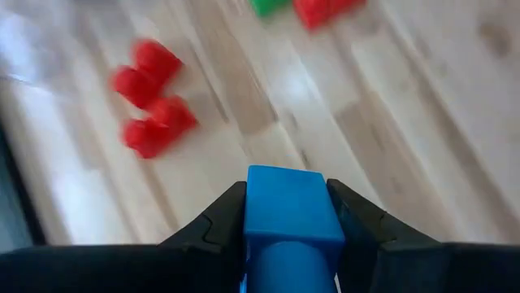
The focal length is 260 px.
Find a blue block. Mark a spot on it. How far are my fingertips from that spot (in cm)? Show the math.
Where the fingertips would meet: at (286, 194), depth ≈ 11.0 cm
Blue block: at (289, 213), depth ≈ 7.9 cm
Ahead = object depth - fingertip depth = 7.9 - 11.0 = -3.1 cm
Right of the fingertips ≈ -0.2 cm
Down from the fingertips ≈ 0.0 cm
Total distance = sqrt(ahead^2 + right^2 + down^2) = sqrt((-3.1)^2 + (-0.2)^2 + 0.0^2) = 3.1 cm
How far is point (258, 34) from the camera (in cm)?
26.0
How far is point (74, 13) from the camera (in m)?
0.30
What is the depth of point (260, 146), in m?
0.25
